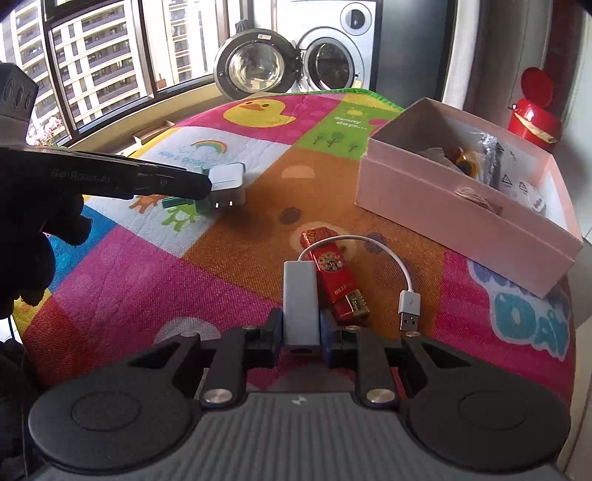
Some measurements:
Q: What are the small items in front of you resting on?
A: A colourful patterned cloth or mat
Q: How far away does the grey adapter @ <300, 296> sit from the point where this was shot? In meters, please. Round it.
A: 0.14 m
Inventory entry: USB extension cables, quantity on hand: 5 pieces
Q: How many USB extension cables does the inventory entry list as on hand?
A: The entry lists 5 pieces on hand.
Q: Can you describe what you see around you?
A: My gripper is at a white device with a short USB cable, and a small red object lies just behind it. Another black gripper reaches in from the left beside a white plug, and an open pink box holding plastic-wrapped bits sits on the right. Behind them are a front-loading machine with its round door open and a window looking out on tall buildings.
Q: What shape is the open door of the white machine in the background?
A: Round
